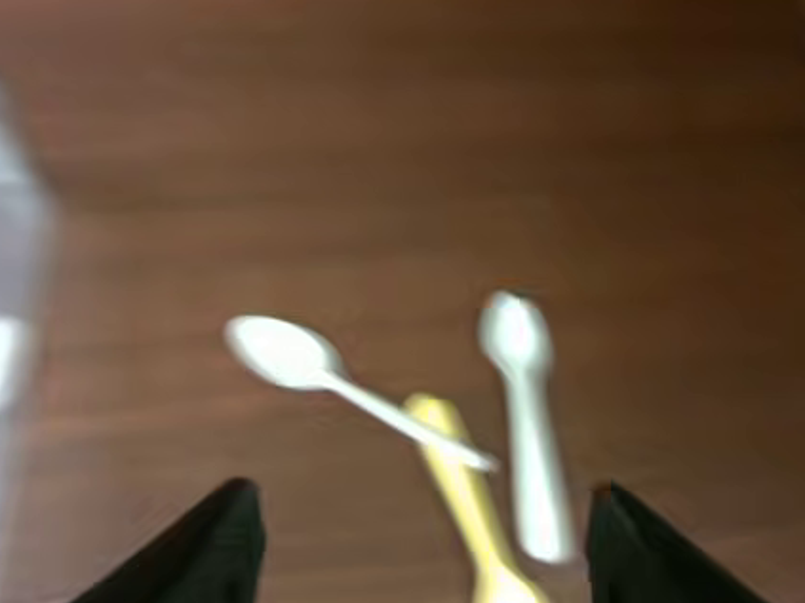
[request] How far should the hand move laterally to line up with the white spoon near x=343, y=379? A rough figure will do.
[reply] Just about 5 cm left.
[request] Please report the distance between the fingertips and the cream spoon near x=472, y=512. A rough figure will do.
[reply] Looks like 28 cm.
[request] Determine if the end effector, advanced 17 cm along its pointing direction, would still be short of the white spoon near x=343, y=379.
[reply] Yes
